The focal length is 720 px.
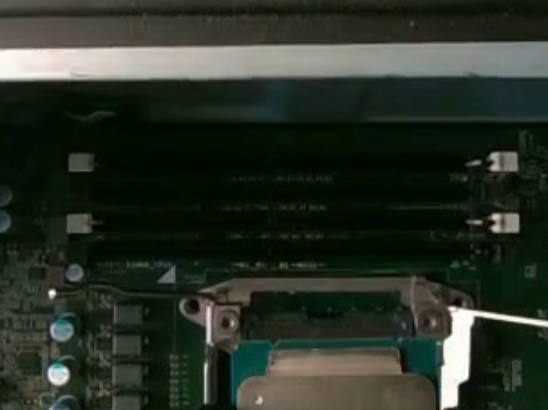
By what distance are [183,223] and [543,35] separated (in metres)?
0.170

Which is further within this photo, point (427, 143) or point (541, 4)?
point (427, 143)

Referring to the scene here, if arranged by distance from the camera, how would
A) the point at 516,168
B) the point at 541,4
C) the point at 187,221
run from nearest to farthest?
1. the point at 541,4
2. the point at 516,168
3. the point at 187,221

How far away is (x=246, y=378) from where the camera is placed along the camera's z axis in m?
0.157

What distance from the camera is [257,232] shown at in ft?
0.834

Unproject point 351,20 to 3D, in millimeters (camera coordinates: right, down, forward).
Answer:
(12, -28, 107)

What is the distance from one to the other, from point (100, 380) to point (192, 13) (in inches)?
7.14

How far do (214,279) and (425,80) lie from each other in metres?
0.160

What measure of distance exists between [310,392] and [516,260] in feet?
0.426

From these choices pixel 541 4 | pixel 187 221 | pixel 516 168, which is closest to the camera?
pixel 541 4

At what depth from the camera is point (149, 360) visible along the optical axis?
10.10 inches

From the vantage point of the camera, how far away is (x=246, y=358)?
0.525 feet

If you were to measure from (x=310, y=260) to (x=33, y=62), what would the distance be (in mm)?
159

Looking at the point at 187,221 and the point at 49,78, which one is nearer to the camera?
the point at 49,78

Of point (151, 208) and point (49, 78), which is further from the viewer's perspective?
point (151, 208)

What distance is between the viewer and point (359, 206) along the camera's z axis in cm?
25.2

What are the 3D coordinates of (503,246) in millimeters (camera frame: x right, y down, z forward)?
(81, 14, 250)

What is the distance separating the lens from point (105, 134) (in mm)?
258

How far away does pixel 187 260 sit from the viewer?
256 mm

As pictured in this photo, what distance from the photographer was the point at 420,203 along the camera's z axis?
0.824ft

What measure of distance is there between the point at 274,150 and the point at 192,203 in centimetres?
3.4

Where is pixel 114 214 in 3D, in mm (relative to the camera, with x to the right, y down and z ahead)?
(-56, 3, 255)

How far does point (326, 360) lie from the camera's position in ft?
0.519
